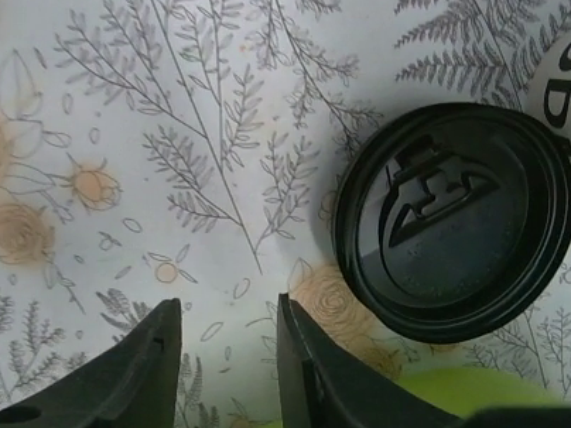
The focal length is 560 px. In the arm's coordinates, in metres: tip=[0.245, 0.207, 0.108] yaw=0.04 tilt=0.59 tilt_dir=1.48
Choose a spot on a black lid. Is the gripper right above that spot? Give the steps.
Black lid: at (454, 212)
Going straight down, the gripper lands at: (213, 225)
Error right in the picture ~ 0.094 m
Error up in the picture ~ 0.009 m
Picture right, in the arm's axes = (cos(yaw), sin(yaw)) = (cos(0.04), sin(0.04)) = (0.999, 0.040)
Picture up, in the arm's axes = (-sin(yaw), cos(yaw)) = (-0.040, 0.999)
Move = error right * picture right + error up * picture up = 0.094 * (0.999, 0.040) + 0.009 * (-0.040, 0.999) = (0.094, 0.013) m
Goal = tip + move = (0.245, 0.207) + (0.094, 0.013) = (0.339, 0.220) m
Distance to move = sqrt(0.094**2 + 0.013**2) = 0.095 m
Lined up (within 0.02 m)? 0.095 >= 0.02, so no
